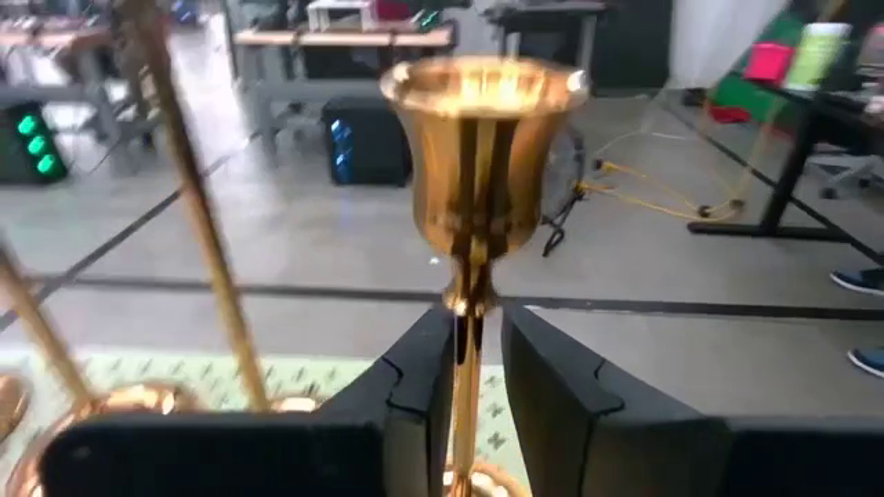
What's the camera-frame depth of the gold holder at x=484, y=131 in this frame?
Roughly 0.077 m.

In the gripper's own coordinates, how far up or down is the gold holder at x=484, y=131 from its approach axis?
0.047 m up.

